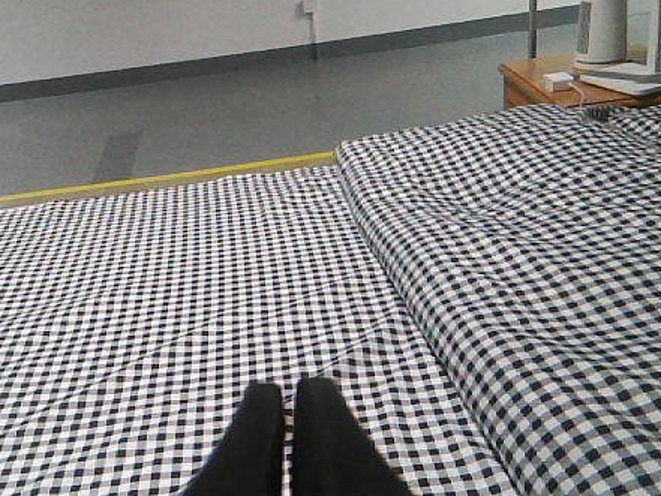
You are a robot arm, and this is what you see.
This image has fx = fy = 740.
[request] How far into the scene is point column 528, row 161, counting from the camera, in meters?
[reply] 1.230 meters
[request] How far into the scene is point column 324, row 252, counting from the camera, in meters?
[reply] 1.190 meters
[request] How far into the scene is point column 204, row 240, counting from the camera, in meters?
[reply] 1.278 meters
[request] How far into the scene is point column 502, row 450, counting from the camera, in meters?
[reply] 0.710 meters
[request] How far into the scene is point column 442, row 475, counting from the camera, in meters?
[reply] 0.733 meters
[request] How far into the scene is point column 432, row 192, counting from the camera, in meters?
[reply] 1.212 meters
